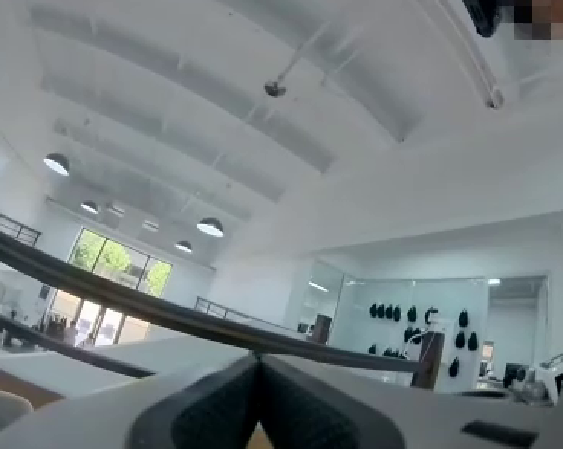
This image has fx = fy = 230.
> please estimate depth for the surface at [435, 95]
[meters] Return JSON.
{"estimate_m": 2.264}
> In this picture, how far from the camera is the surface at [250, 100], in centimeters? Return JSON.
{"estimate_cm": 321.5}
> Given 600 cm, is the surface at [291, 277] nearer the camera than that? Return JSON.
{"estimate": true}
